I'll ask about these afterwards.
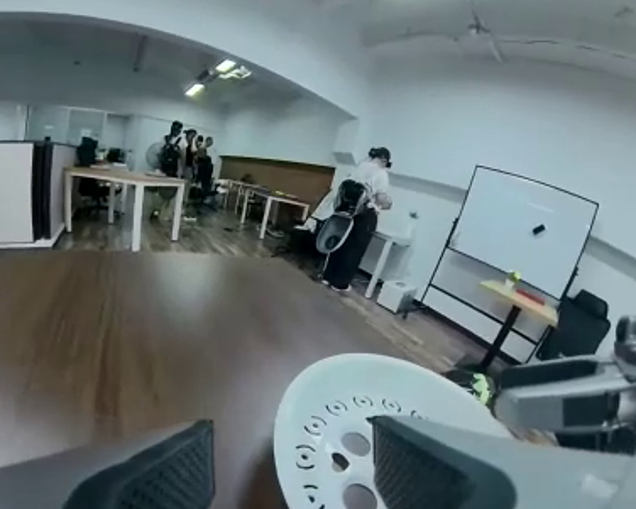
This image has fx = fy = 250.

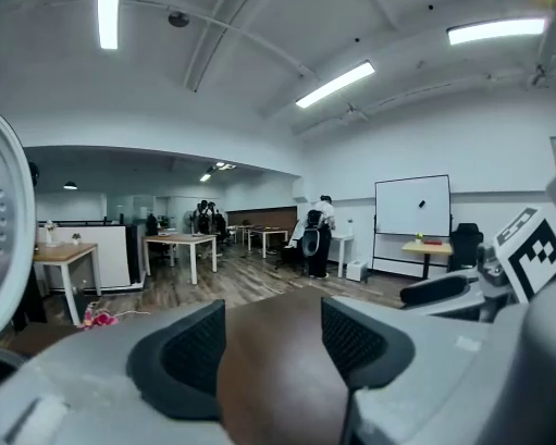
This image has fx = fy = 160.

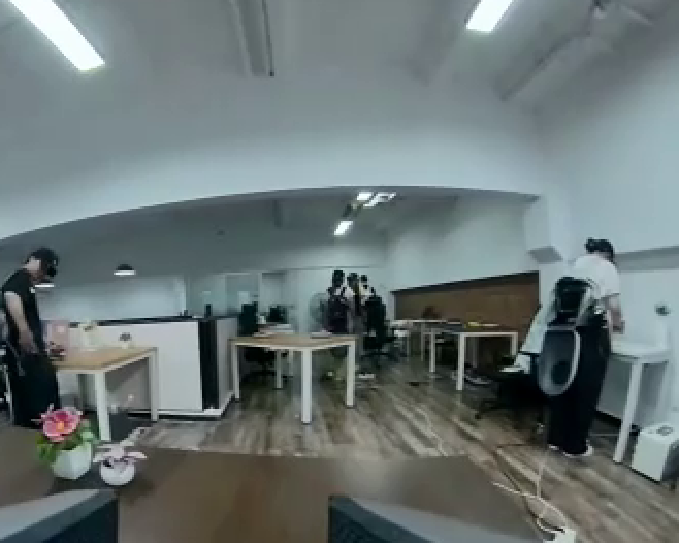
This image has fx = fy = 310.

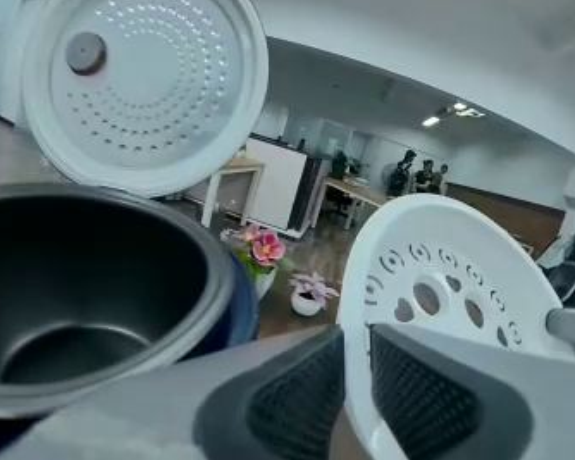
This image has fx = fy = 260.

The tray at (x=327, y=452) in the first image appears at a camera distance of 0.16 metres.
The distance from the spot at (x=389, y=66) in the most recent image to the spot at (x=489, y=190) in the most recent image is 3.81 metres.
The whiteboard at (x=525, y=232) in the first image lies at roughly 2.04 metres from the camera.
